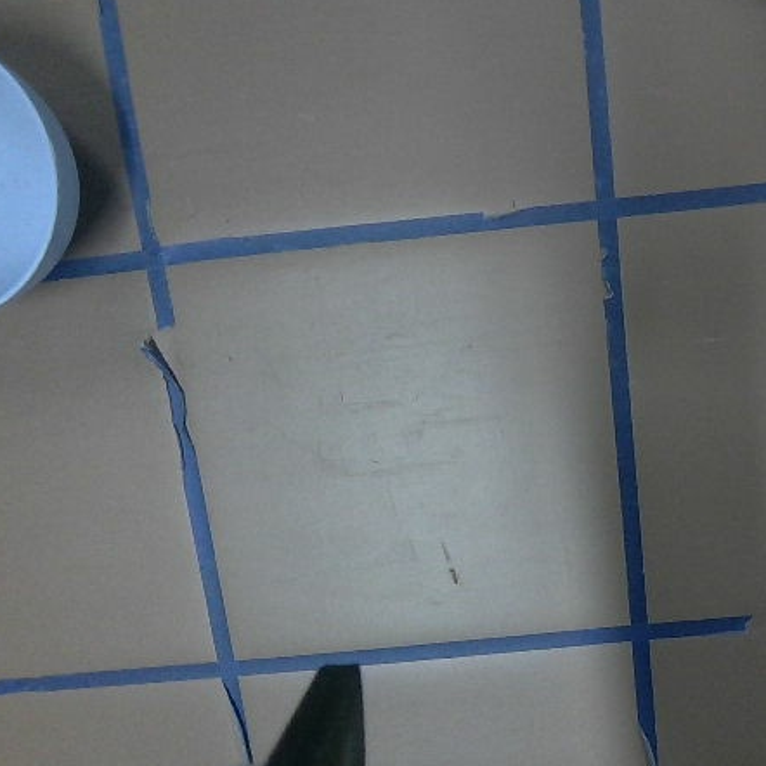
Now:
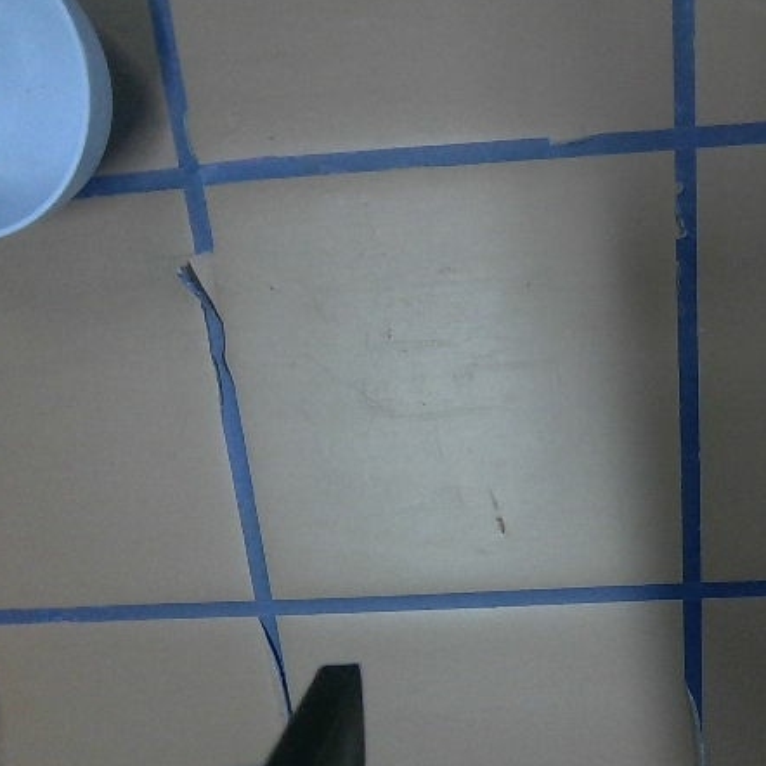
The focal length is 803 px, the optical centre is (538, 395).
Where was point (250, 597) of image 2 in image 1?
[213, 658]
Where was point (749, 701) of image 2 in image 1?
[702, 740]
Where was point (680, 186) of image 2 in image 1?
[604, 252]
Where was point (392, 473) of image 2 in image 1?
[348, 530]
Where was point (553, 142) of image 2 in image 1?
[487, 216]
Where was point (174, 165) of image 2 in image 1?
[137, 248]
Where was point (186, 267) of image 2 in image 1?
[149, 342]
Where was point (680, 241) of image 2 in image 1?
[607, 301]
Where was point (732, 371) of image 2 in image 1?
[663, 420]
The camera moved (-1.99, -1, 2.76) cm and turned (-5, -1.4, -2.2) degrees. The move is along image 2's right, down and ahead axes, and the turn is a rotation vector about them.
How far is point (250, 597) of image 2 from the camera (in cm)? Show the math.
Match in image 1: (213, 658)
Lens distortion: small
With the camera's turn undone = (213, 658) rotated by (5, 1.4, 2.2) degrees = (235, 569)
Shift in y = 569 − 597 = -28 px
Pixels from centre = 569 − 395 = 174 px
Depth = (focal length × move down − pixels from centre × move ahead) ÷ shift = (803 × (-1) − 174 × 2.76) ÷ (-28) = (-803 − 480.24) ÷ (-28) = -1283.24 ÷ (-28) = 45.8 cm
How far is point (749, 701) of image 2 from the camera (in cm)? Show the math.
Match in image 1: (702, 740)
Lens distortion: small
With the camera's turn undone = (702, 740) rotated by (5, 1.4, 2.2) degrees = (705, 667)
Shift in x = 705 − 749 = -44 px
Pixels from centre = 705 − 538 = 167 px
Depth = (focal length × move right − pixels from centre × move ahead) ÷ shift = (803 × (-1.99) − 167 × 2.76) ÷ (-44) = (-1597.97 − 460.92) ÷ (-44) = -2058.89 ÷ (-44) = 46.8 cm
